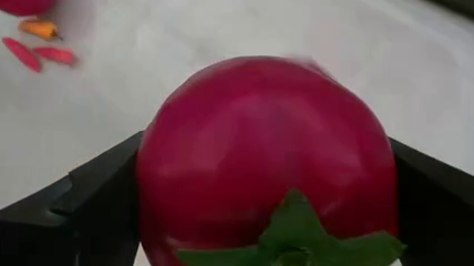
- what side of the gripper is the red pepper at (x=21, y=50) on, horizontally speaking, in this image?
- Left.
- With the red fruit at (x=261, y=131) as the fixed target, is the red pepper moved down or up in the image?
- Down.
- Horizontally in the photo, is the path from the red fruit at (x=261, y=131) to the red pepper to the right or to the left?
- Left.
- Using the red fruit at (x=261, y=131) as the baseline, is the red pepper closer to the camera or farther from it?
- Farther.
